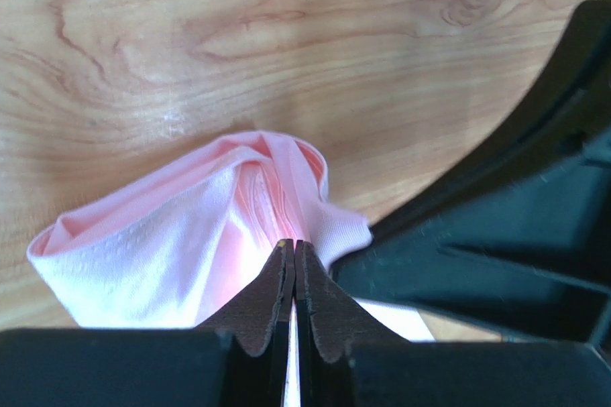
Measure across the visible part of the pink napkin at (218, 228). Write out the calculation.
Physical size ≈ 10.1 cm
Edges: (63, 304), (327, 176)
Apparent size = √((327 − 63)² + (304 − 176)²) = 293 px
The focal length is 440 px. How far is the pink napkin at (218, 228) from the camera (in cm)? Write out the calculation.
Depth = focal length × physical size ÷ apparent size = 440 × 10.1 ÷ 293 = 15.2 cm
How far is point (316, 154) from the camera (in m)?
0.16
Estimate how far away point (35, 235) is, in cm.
14.2
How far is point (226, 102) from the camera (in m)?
0.17
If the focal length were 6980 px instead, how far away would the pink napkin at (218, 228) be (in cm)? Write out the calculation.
Depth = focal length × physical size ÷ apparent size = 6980 × 10.1 ÷ 293 = 240.6 cm
